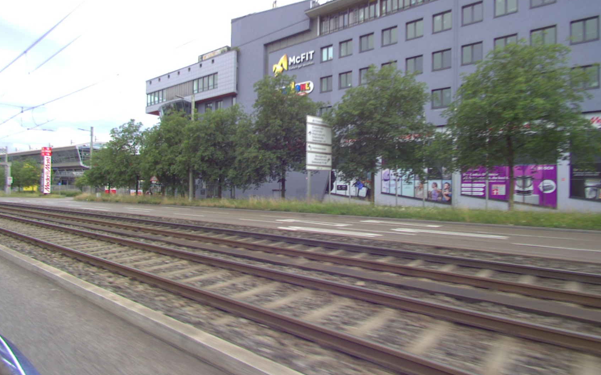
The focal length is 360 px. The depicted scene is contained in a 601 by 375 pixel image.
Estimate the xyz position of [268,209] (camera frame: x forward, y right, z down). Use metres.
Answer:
(25.85, -2.30, 1.53)

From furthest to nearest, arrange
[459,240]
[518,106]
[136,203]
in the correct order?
[136,203] → [518,106] → [459,240]

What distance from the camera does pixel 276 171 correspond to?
27.6 m

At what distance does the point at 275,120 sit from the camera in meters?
27.5

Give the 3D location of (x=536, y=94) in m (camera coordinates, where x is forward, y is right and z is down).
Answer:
(17.43, 11.46, -4.44)

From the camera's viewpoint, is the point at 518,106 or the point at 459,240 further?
the point at 518,106

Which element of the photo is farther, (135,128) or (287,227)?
(135,128)

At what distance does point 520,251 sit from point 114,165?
45.6 metres

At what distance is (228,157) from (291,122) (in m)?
8.74

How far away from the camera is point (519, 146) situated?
802 inches

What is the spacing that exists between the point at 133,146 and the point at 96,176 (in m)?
8.49

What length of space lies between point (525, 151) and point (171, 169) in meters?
29.4

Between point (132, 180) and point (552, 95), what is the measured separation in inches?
1650

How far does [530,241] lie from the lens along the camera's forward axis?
1095 cm

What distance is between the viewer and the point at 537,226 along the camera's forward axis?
15.5 metres

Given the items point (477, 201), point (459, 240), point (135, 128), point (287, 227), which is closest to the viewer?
point (459, 240)

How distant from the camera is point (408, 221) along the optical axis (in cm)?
1905

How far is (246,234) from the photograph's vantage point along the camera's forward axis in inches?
438

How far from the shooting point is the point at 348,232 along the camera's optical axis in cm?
1234

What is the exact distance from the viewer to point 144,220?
1525 cm

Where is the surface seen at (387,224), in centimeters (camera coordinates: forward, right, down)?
(1710, 415, 169)

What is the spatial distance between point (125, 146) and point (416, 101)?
3762 centimetres

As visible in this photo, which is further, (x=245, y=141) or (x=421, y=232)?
(x=245, y=141)
